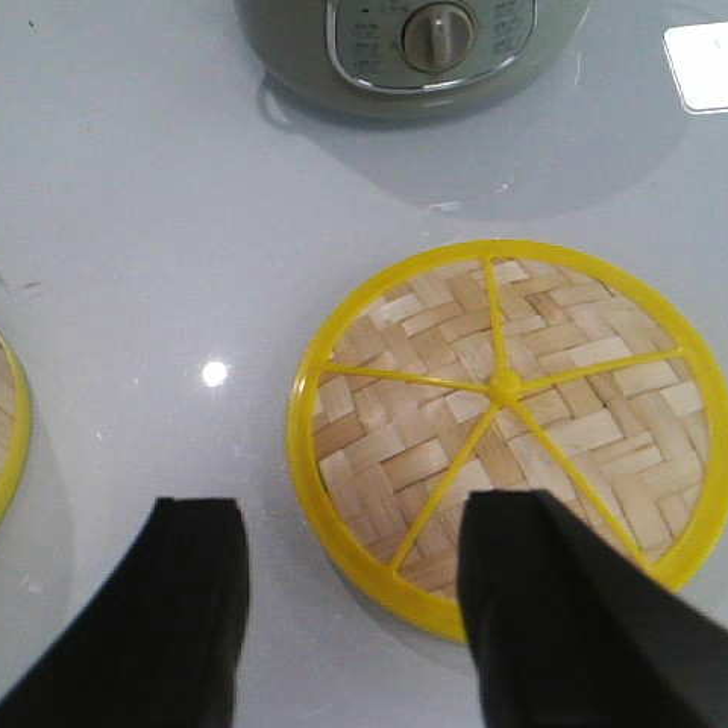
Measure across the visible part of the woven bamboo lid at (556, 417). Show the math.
Real span ≈ 22.0 cm
Edges: (294, 479), (723, 379)
Span in pixels = √((723 - 294)² + (479 - 379)²) = 441 px
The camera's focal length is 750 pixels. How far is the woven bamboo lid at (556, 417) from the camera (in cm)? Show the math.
Distance from the camera = focal length · real span / span in pixels = 750 · 22.0 / 441 = 37.4 cm
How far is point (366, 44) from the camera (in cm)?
43.3
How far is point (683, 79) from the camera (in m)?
0.51
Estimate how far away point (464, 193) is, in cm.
48.1
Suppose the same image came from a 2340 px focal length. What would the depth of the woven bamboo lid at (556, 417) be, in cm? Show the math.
Distance from the camera = focal length · real span / span in pixels = 2340 · 22.0 / 441 = 116.7 cm
